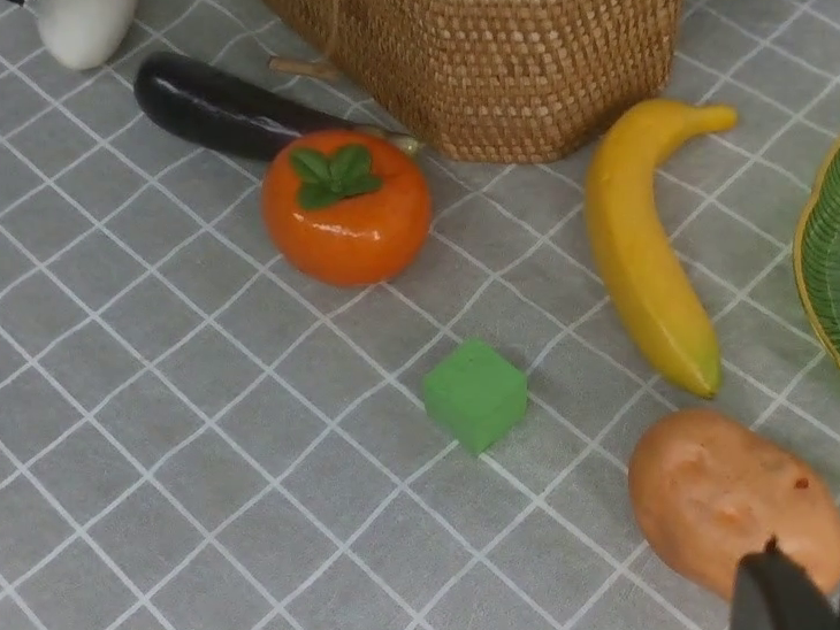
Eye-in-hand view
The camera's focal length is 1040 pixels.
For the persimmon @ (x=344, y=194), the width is 8.4 cm.
